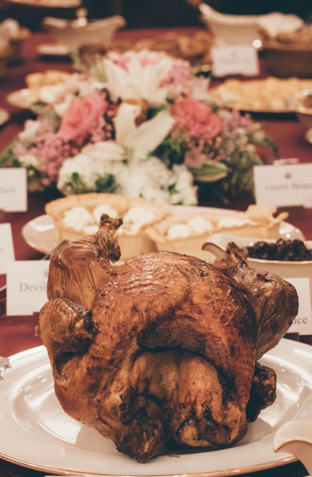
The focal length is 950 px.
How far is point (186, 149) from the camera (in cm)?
155.1
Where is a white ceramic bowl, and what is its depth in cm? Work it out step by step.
Position in the image: (82, 31)
Opposite edges: (49, 31), (125, 25)
Apparent size = √((125 − 49)² + (31 − 25)²) = 76 px
Physical size ≈ 21.0 cm
Depth = focal length × physical size / apparent size = 950 × 21.0 / 76 = 262.5 cm
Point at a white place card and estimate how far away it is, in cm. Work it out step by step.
Position in the image: (26, 286)
Opposite edges: (19, 315), (33, 260)
Apparent size = √((33 − 19)² + (315 − 260)²) = 57 px
Physical size ≈ 7.1 cm
Depth = focal length × physical size / apparent size = 950 × 7.1 / 57 = 118.3 cm
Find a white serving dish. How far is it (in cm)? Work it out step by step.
Position in the image: (48, 238)
Opposite edges: (21, 232), (300, 230)
Apparent size = √((300 − 21)² + (232 − 230)²) = 279 px
Physical size ≈ 39.9 cm
Depth = focal length × physical size / apparent size = 950 × 39.9 / 279 = 135.9 cm
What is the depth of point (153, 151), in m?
1.515
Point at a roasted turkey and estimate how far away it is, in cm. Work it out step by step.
Position in the image: (162, 342)
Opposite edges: (40, 316), (275, 373)
Apparent size = √((275 − 40)² + (373 − 316)²) = 242 px
Physical size ≈ 22.5 cm
Depth = focal length × physical size / apparent size = 950 × 22.5 / 242 = 88.3 cm
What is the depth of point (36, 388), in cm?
98.2
